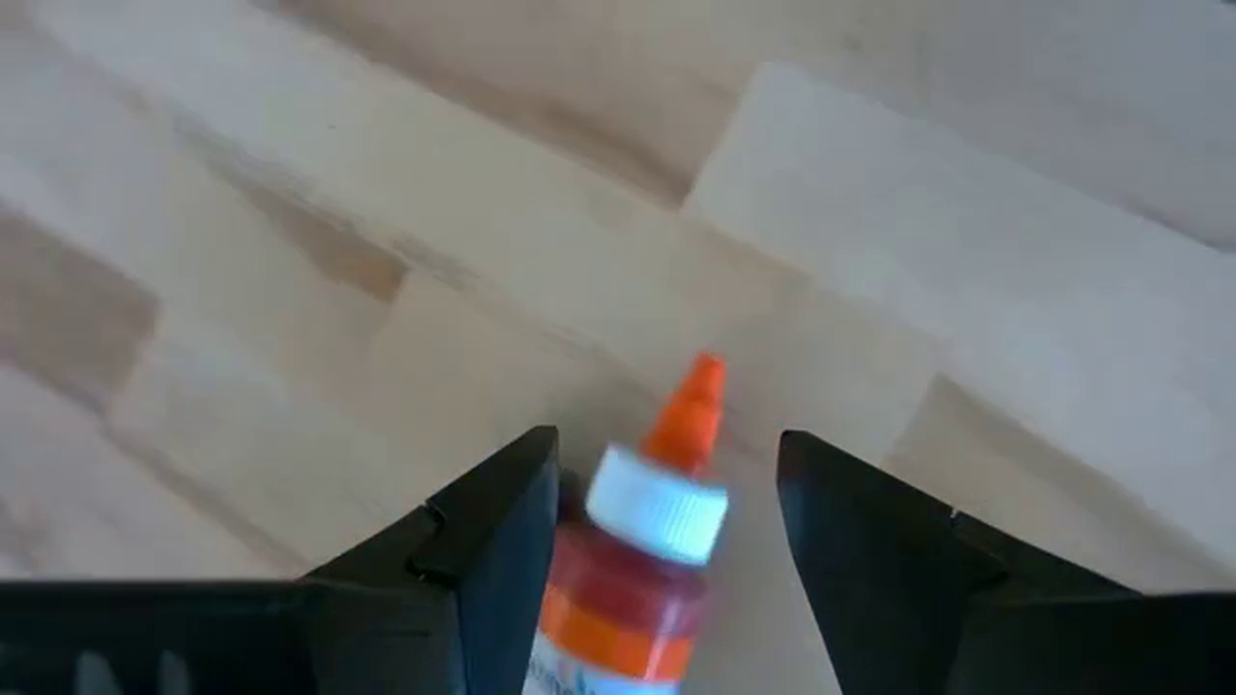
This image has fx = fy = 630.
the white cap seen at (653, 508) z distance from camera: 4.6 in
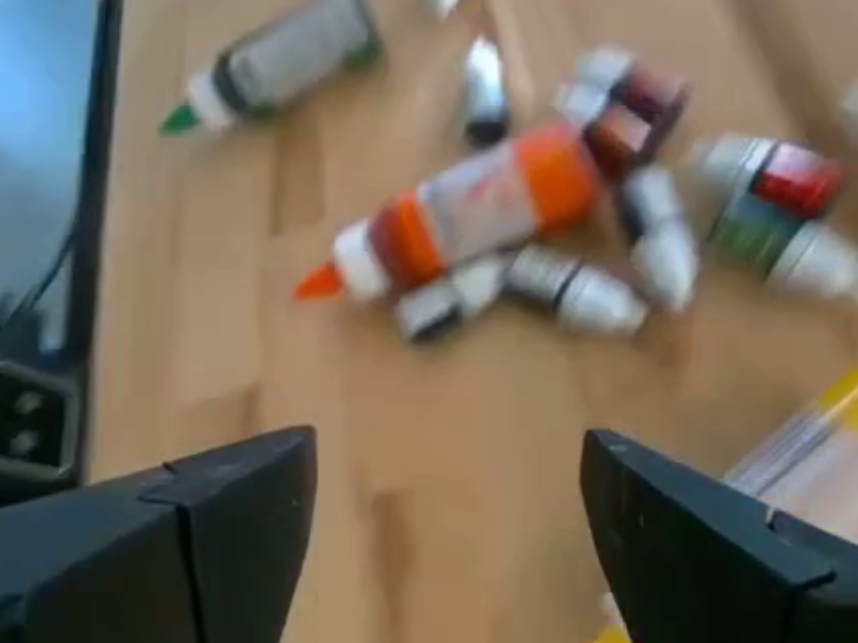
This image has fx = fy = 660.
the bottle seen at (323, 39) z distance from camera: 11.8 in
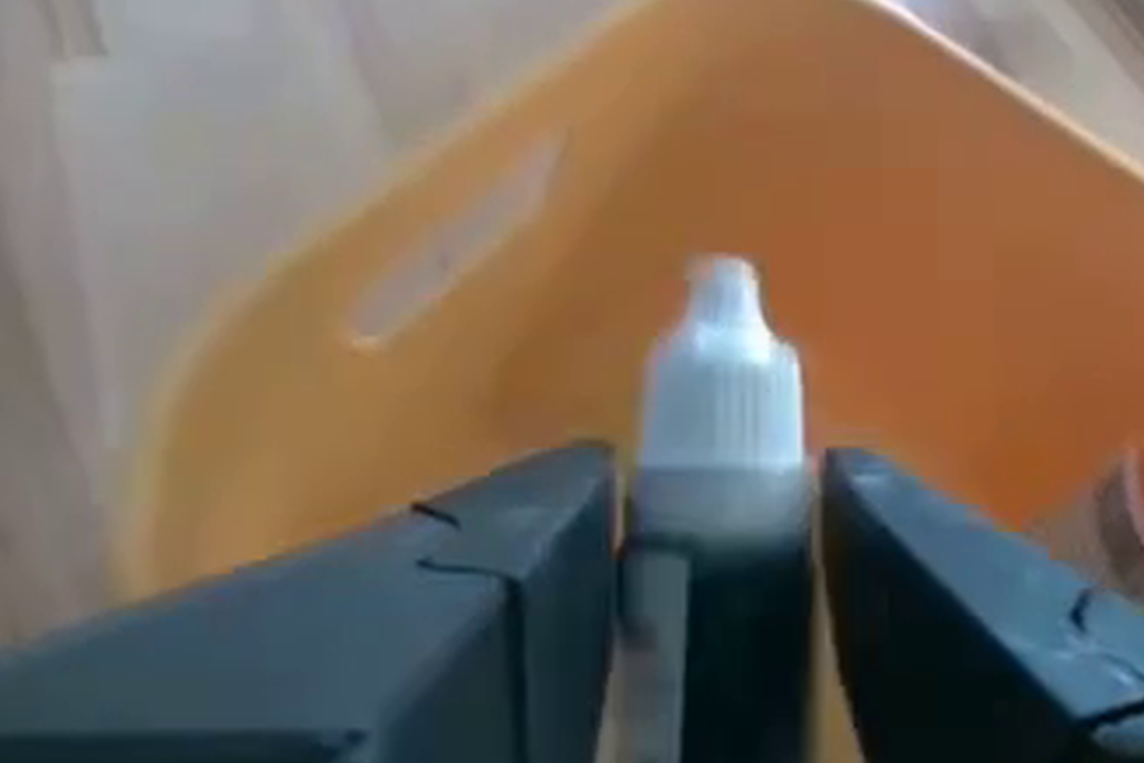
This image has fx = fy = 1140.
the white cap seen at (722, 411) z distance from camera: 4.0 in
